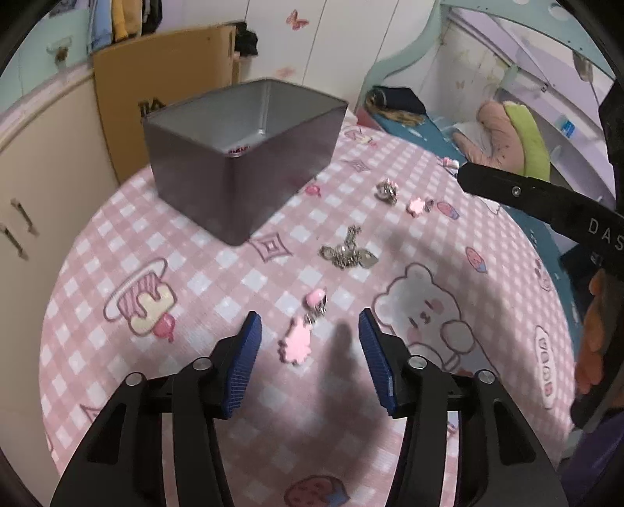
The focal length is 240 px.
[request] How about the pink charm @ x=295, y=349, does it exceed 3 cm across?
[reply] No
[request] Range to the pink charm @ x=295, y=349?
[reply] That's 12.3 cm.
